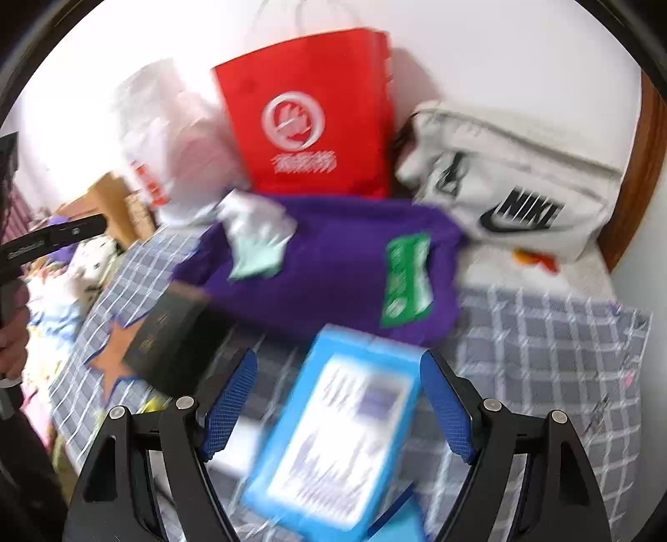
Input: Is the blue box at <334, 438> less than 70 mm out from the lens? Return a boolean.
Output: false
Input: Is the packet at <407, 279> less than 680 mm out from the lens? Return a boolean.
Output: true
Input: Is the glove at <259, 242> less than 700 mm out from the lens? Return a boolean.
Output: true
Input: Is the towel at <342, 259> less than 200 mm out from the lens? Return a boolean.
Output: false
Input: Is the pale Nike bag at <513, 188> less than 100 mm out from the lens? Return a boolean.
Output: false
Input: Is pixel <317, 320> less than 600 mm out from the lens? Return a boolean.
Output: true
